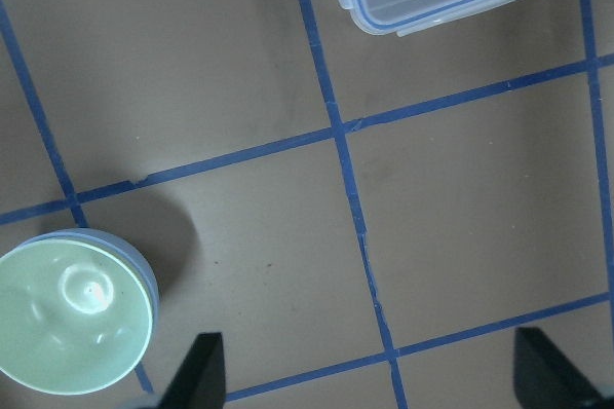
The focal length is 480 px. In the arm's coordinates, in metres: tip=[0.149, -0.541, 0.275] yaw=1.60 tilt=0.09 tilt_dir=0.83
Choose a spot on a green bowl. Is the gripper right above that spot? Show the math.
Green bowl: at (76, 307)
Spot straight below the gripper: (323, 178)
Offset right in the picture ≈ -0.231 m
Offset up in the picture ≈ -0.111 m
Picture right, in the arm's axes = (cos(yaw), sin(yaw)) = (cos(1.60), sin(1.60)) = (-0.029, 1.000)
Picture up, in the arm's axes = (-sin(yaw), cos(yaw)) = (-1.000, -0.029)
Move = offset right · picture right + offset up · picture up = -0.231 · (-0.029, 1.000) + (-0.111) · (-1.000, -0.029) = (0.118, -0.228) m
New position = tip + move = (0.149, -0.541) + (0.118, -0.228) = (0.267, -0.769) m
Length of the move = √(0.118² + (-0.228)²) = 0.257 m
Lined up (within 0.02 m)? 0.257 ≥ 0.02, so no
